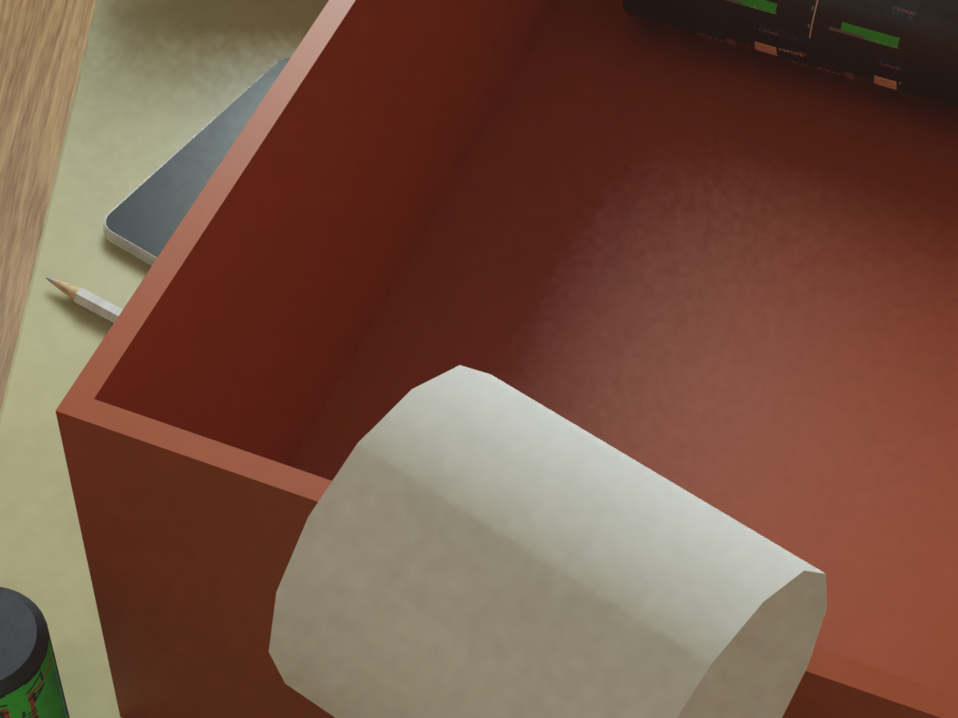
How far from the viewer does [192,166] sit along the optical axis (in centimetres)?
131.1

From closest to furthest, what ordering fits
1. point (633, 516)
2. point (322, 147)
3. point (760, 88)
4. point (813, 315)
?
point (633, 516)
point (322, 147)
point (813, 315)
point (760, 88)

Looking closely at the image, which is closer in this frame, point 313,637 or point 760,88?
point 313,637

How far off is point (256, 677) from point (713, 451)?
27.7 centimetres

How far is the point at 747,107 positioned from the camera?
134.6 cm

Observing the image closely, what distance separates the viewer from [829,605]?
1.15 metres

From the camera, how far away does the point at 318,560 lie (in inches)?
21.45

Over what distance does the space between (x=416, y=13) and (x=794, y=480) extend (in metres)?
0.28

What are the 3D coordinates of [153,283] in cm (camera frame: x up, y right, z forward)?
(2.9, -12.7, 98.1)

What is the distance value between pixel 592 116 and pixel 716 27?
0.264ft

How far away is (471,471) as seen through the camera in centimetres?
54.3

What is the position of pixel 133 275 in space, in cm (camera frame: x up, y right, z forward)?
(4.2, -17.5, 127.5)

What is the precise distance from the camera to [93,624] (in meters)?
1.14

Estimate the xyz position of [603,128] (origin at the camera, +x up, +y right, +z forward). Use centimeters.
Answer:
(12.2, 6.6, 133.6)

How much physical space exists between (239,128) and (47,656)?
0.42 meters

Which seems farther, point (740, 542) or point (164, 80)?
point (164, 80)

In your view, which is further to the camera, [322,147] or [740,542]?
[322,147]

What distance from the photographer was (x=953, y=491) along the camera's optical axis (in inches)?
46.71

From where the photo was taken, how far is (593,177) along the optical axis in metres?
1.31

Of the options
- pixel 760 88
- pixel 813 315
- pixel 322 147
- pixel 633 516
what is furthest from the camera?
pixel 760 88

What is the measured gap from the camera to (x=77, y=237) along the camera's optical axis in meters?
1.29

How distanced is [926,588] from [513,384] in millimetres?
222

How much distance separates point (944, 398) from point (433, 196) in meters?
0.28
